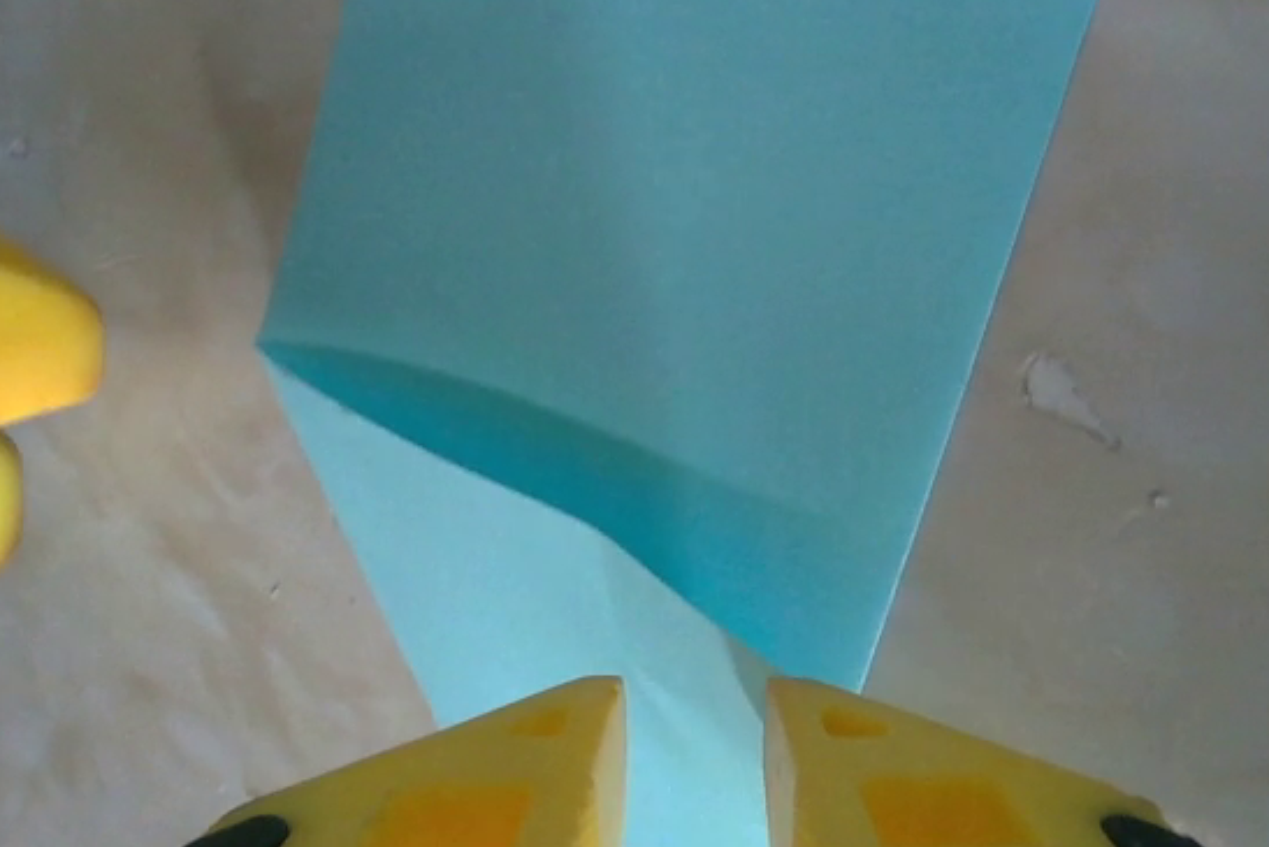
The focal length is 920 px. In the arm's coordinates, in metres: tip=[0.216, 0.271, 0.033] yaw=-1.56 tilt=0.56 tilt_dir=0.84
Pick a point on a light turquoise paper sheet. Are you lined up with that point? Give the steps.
Light turquoise paper sheet: at (694, 96)
Spot straight below the gripper: (776, 642)
Gap right in the image: about -0.010 m
Gap up in the image: about 0.068 m
Image right, in the arm's axes = (cos(yaw), sin(yaw)) = (cos(-1.56), sin(-1.56)) = (0.011, -1.000)
Image up, in the arm's axes = (-sin(yaw), cos(yaw)) = (1.000, 0.011)
Move = gap right * image right + gap up * image up = -0.010 * (0.011, -1.000) + 0.068 * (1.000, 0.011) = (0.068, 0.011) m
New position = tip + move = (0.216, 0.271) + (0.068, 0.011) = (0.284, 0.282) m
Distance to move = sqrt(0.068^2 + 0.011^2) = 0.069 m
Lined up (within 0.02 m)? 0.069 >= 0.02, so no
